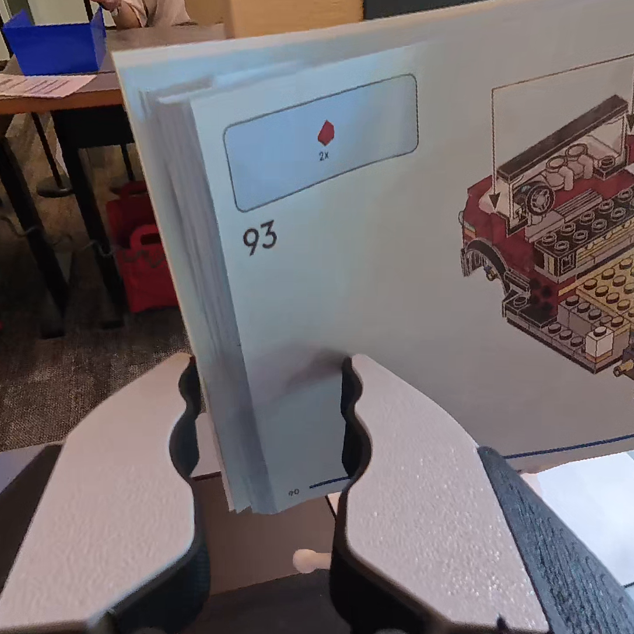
* **distance camera to the open brick-building instruction booklet located at <379, 286>:** 13.2 cm
* **measured distance the open brick-building instruction booklet located at <379, 286> to the blue bin located at <55, 44>:** 144.6 cm
* **the blue bin located at <55, 44> observed depth:** 123.4 cm
* **further back: the spot at <565, 88> or the white stand located at <610, 517>:** The white stand located at <610, 517>
* **the spot at <585, 63> depth from viewpoint:** 12.9 cm
